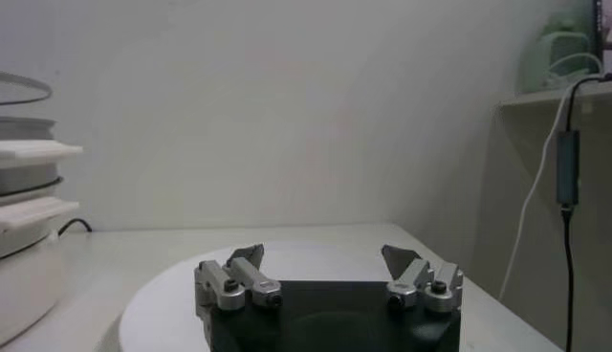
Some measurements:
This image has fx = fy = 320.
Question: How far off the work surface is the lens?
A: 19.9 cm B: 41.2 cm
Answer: A: 19.9 cm

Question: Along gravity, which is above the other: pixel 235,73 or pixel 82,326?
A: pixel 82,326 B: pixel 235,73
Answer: B: pixel 235,73

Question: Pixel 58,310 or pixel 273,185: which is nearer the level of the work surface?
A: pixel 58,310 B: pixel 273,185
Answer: A: pixel 58,310

